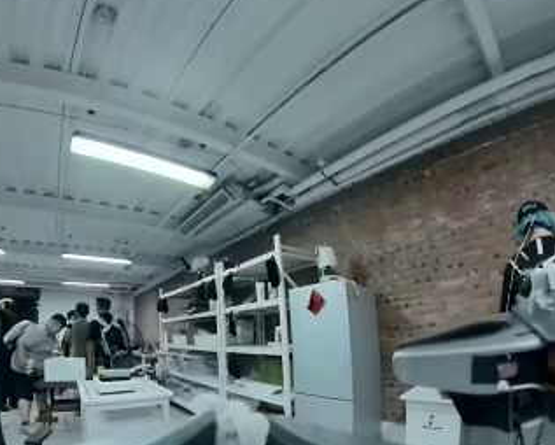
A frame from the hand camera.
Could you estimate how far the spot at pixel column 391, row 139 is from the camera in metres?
2.01 m

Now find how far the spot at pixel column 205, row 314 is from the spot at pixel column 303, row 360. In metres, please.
1.50 m

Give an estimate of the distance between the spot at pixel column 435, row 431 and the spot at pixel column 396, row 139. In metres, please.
1.97 m

